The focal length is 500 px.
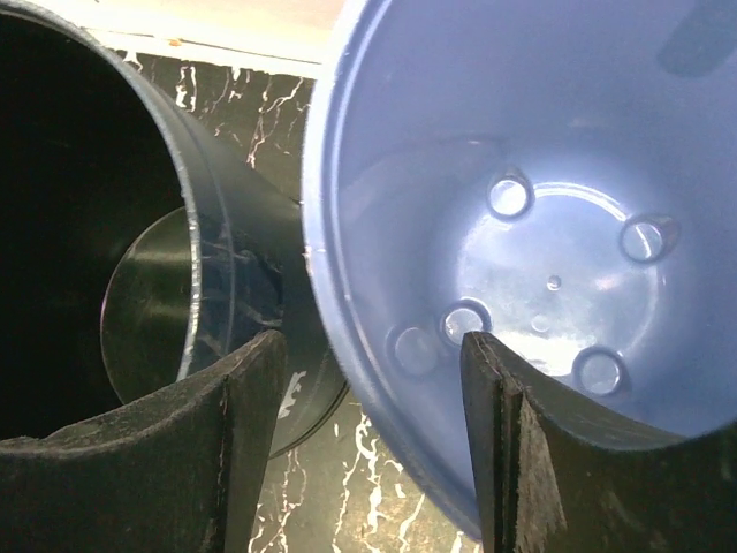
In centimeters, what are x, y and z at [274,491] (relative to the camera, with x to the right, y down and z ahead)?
(-7.5, 17.4, 40.6)

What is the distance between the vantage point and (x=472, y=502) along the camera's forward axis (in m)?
0.13

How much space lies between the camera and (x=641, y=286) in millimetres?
373

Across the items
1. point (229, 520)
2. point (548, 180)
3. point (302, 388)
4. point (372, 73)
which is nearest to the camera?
point (229, 520)

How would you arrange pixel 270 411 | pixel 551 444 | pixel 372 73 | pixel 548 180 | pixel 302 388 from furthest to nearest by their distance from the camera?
1. pixel 548 180
2. pixel 302 388
3. pixel 372 73
4. pixel 270 411
5. pixel 551 444

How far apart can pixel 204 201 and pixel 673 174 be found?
1.015 ft

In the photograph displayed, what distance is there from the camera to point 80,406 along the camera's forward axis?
1.285ft

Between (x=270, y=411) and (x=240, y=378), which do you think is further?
(x=270, y=411)

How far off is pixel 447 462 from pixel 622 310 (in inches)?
11.79

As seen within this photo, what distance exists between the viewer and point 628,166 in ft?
1.17

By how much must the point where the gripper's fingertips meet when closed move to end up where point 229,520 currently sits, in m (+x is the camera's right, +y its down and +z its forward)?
(-0.028, 0.028, -0.052)

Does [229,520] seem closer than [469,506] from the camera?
Yes

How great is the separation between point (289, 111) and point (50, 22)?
27.3 cm

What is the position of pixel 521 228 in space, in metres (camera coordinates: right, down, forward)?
(0.118, -0.037, 0.380)

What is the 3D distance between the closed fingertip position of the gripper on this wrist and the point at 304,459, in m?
0.29

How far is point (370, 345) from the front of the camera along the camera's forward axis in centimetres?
14.3

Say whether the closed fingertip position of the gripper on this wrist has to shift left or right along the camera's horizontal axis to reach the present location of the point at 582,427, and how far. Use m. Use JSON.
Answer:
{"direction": "right", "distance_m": 0.031}

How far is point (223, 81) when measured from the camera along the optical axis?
0.46 m

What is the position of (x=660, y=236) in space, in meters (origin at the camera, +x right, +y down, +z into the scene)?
(0.225, -0.031, 0.370)

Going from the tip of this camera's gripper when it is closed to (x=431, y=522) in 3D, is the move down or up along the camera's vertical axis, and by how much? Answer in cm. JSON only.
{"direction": "down", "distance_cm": 17.3}

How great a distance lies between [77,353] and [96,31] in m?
0.30

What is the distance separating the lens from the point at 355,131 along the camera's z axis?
0.17 m

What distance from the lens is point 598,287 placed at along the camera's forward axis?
0.37 m

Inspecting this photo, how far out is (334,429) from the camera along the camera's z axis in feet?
1.33

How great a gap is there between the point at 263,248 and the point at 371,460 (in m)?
0.24
